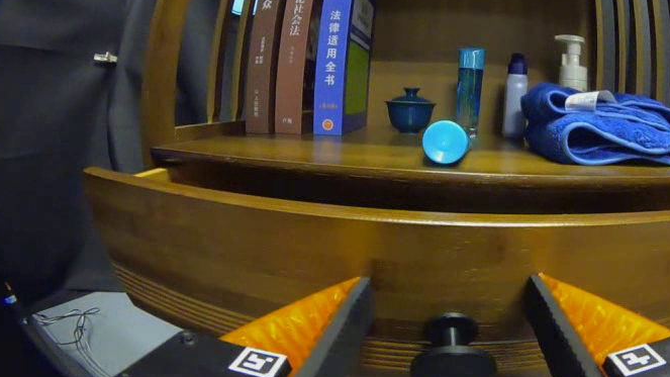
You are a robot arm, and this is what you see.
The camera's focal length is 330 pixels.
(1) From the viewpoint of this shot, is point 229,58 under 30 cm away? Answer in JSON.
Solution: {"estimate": false}
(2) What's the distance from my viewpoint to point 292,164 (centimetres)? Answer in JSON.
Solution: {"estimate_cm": 22.2}
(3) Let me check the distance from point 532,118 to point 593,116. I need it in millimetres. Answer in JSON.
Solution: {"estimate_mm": 83}
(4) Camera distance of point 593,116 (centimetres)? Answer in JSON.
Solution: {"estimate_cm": 19.5}
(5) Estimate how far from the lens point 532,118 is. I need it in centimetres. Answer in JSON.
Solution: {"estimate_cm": 27.6}
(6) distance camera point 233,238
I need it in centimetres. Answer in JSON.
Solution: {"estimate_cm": 17.0}
